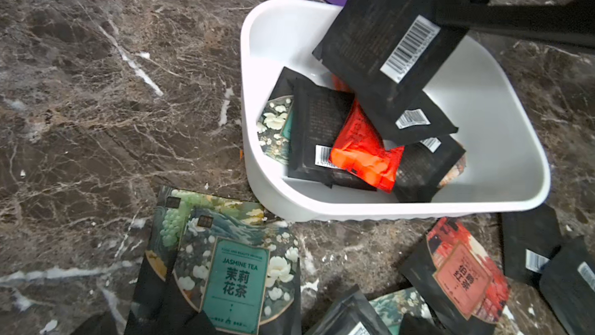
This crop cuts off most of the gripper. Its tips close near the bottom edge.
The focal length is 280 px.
Q1. Tell me how far the end effector's fingertips are from the barcoded tea bag located at (593, 312).
A1. ~34.1 cm.

Q2. Is the black tea bag located at (531, 233) positioned to the left or right of the gripper in this frame?
A2. Right.

Q3. How much further along its pointing direction must the tool tip go to reach the level of the black tea bag located at (531, 233)?
A3. ~15.2 cm.

